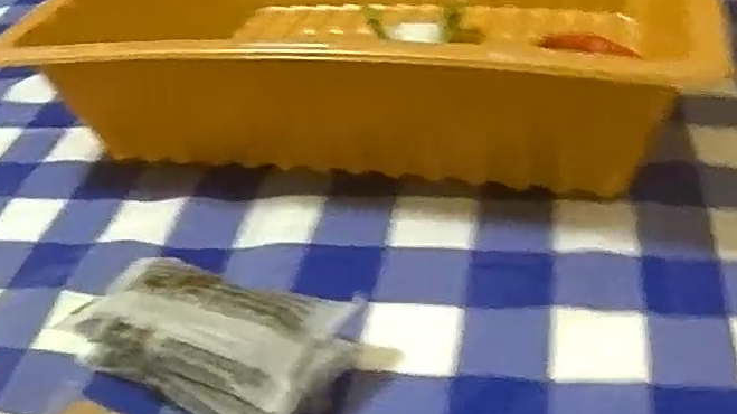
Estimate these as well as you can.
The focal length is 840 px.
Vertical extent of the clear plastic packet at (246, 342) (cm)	2
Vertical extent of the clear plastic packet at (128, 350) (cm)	2
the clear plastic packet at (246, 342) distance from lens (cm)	22
